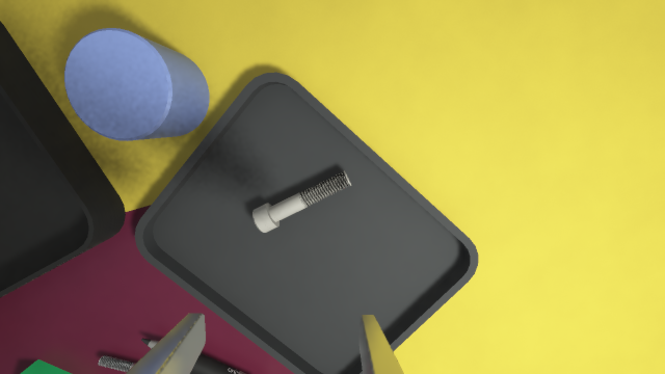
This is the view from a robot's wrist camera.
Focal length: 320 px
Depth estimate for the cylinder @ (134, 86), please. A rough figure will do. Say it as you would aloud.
Seventeen centimetres
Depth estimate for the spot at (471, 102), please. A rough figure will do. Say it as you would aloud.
Twenty-two centimetres
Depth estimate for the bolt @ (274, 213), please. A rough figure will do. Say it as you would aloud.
Twenty-two centimetres
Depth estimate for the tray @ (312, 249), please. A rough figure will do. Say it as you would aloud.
Twenty-four centimetres
